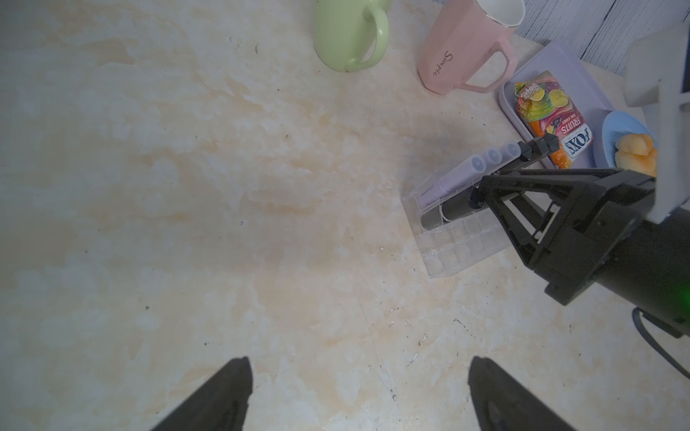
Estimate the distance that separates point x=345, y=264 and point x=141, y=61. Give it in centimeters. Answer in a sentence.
The straight-line distance between point x=345, y=264 and point x=141, y=61 is 27.2 cm.
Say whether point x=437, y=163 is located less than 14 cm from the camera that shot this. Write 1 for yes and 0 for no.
0
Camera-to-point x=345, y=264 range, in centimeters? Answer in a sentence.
The estimated depth of point x=345, y=264 from the camera is 25.2 cm.
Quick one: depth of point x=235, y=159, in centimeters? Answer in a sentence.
Point x=235, y=159 has a depth from the camera of 24.1 cm.
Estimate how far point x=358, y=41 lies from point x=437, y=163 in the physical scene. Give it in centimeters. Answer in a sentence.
The direct distance between point x=437, y=163 and point x=358, y=41 works out to 16.5 cm.
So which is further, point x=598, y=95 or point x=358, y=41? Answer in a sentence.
Between point x=358, y=41 and point x=598, y=95, the one that lies farther from the camera is point x=598, y=95.
